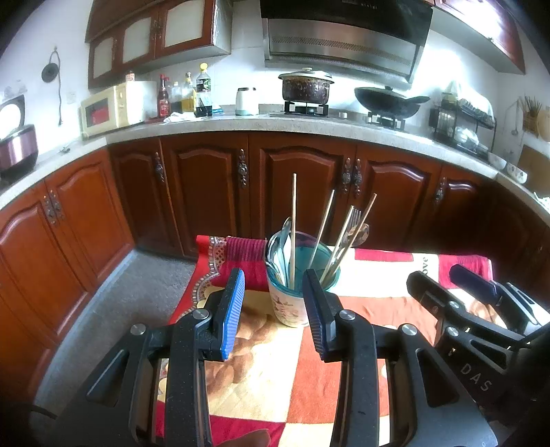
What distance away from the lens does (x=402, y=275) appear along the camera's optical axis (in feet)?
1.369

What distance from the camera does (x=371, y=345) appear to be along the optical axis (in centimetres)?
6.2

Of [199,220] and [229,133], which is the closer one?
[229,133]

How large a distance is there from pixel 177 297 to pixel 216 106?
1050mm

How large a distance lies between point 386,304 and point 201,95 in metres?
1.090

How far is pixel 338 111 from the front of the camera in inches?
42.27

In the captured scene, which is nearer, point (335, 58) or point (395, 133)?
point (395, 133)

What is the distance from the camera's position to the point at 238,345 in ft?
1.050

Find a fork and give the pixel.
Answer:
(355, 216)

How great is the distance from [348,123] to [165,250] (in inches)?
45.24

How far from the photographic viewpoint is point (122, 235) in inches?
41.14

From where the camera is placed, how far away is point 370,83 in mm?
946

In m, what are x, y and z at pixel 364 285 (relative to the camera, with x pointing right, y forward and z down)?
(0.203, 0.421, 0.131)

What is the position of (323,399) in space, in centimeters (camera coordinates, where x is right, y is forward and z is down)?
(8.0, 23.6, 26.5)

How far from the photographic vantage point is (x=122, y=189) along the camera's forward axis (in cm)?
94.4

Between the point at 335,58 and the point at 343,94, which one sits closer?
the point at 335,58

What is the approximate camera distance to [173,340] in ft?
0.212

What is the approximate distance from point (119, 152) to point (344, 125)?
1043mm
